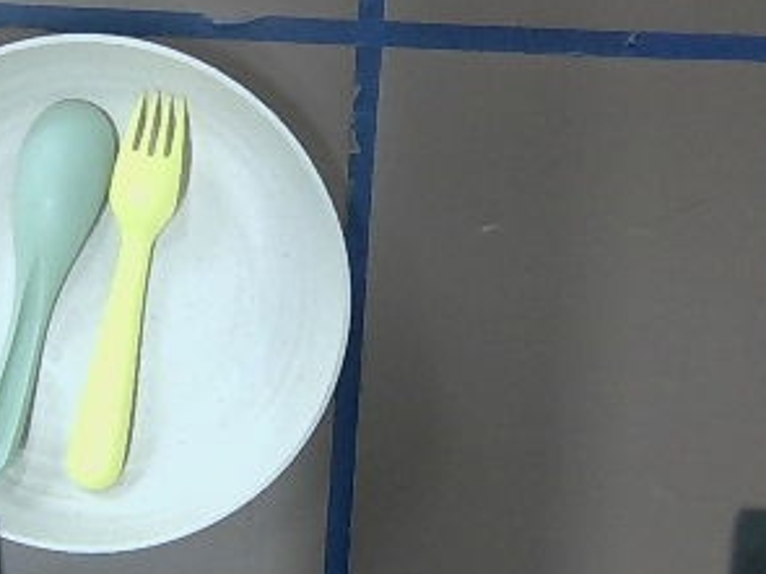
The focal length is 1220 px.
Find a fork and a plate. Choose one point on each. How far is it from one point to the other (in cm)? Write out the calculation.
Fork: pixel (146, 177), depth ≈ 45.9 cm
Plate: pixel (250, 294), depth ≈ 48.0 cm
Offset across the image ≈ 5.9 cm
Depth offset = 48.0 - 45.9 = 2.1 cm
Total distance = √(offset across the image² + depth offset²) = √(5.9² + 2.1²) = 6.3 cm
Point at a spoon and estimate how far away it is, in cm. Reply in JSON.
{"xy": [66, 154], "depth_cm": 45.7}
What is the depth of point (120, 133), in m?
0.472
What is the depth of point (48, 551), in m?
0.503
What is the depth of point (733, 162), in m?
0.472
